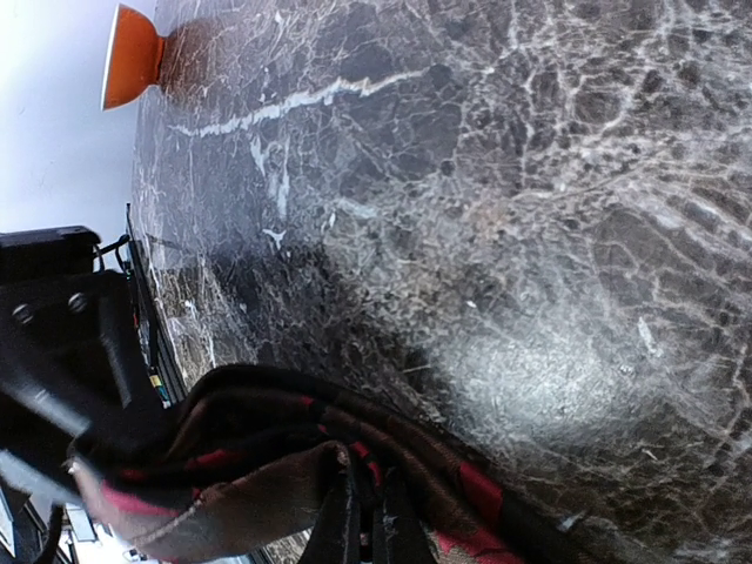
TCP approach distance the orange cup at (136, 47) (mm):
304
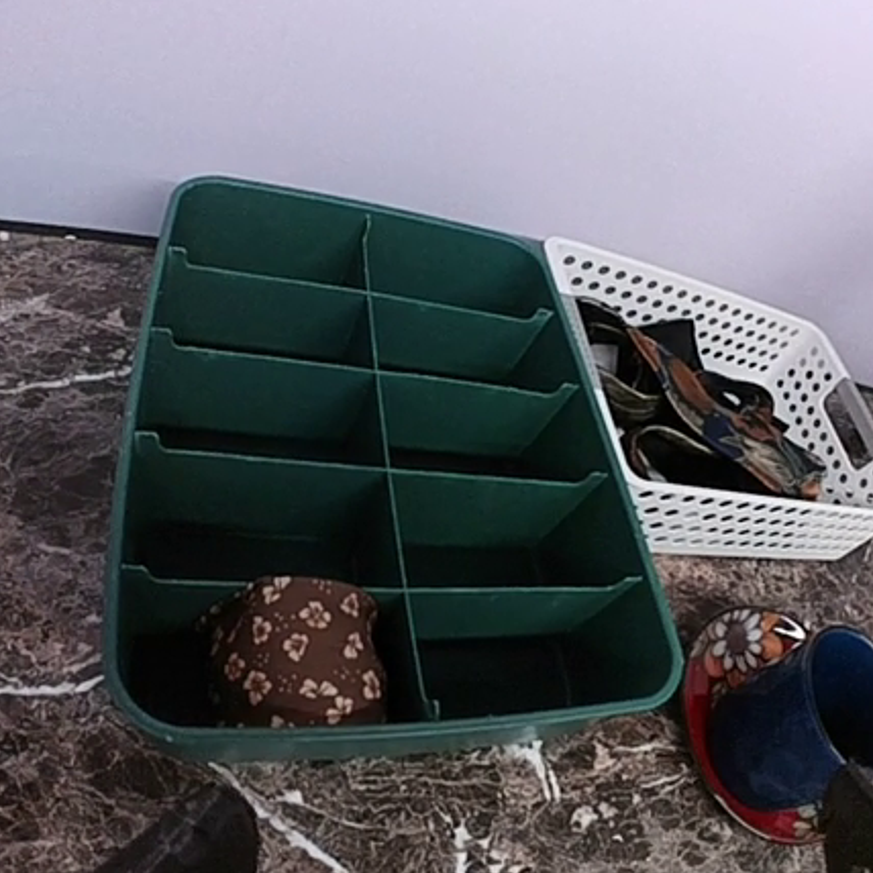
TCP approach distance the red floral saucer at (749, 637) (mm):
284
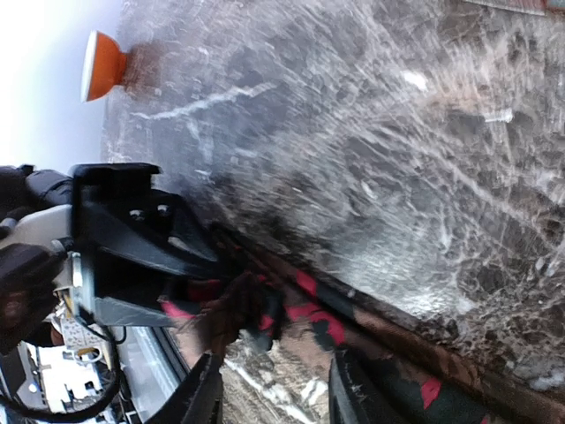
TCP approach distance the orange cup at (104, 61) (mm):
346
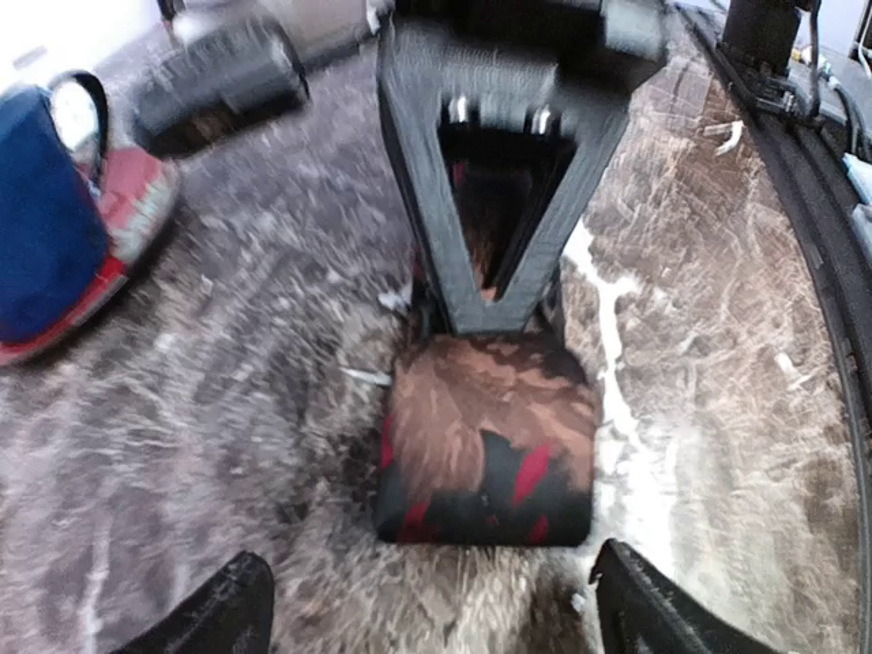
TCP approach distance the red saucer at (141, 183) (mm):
162
